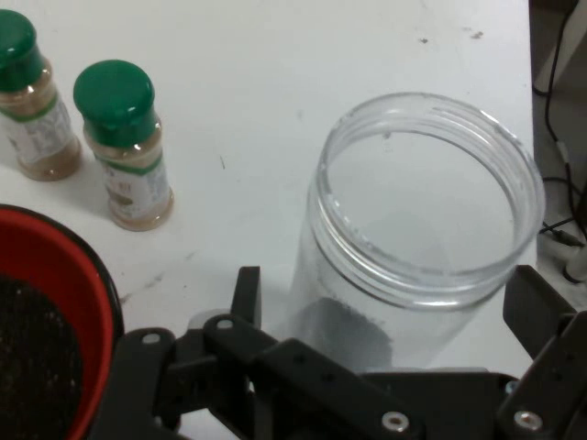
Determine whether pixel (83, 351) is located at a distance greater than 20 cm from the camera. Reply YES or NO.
YES.
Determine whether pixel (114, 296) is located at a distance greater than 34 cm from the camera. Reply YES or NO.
NO.
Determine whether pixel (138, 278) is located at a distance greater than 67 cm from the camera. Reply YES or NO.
NO.
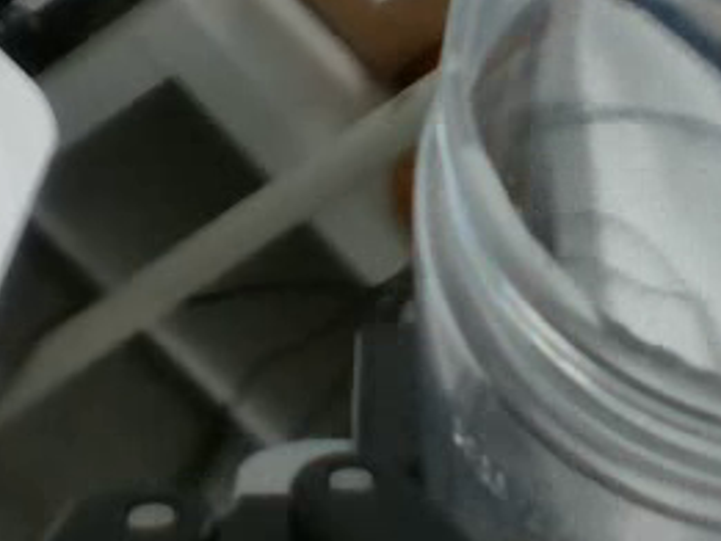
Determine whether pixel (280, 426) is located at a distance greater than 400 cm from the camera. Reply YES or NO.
NO.
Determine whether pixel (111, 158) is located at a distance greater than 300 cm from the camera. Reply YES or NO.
NO.
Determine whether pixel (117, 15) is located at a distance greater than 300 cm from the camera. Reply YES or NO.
NO.
